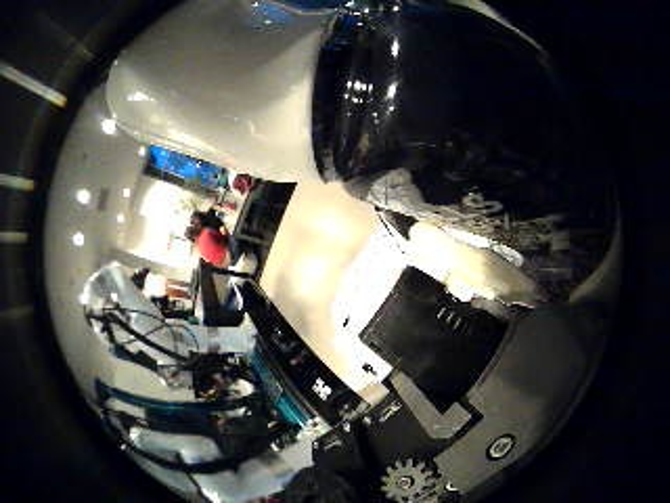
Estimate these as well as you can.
**Of the spot at (338, 346) and the spot at (250, 288), which is a longer way from the camera?**
the spot at (250, 288)

**Of the spot at (241, 309) and the spot at (356, 244), which is a longer way from the camera?**
the spot at (241, 309)

**Of the spot at (352, 246) and the spot at (243, 256), which is a longer way from the camera?**
the spot at (243, 256)

**Could you estimate how far the spot at (300, 233) is from the camera?**
56.6 centimetres

**In the actual world, the spot at (356, 244) is how far from the spot at (300, 233)?**
25.2 centimetres

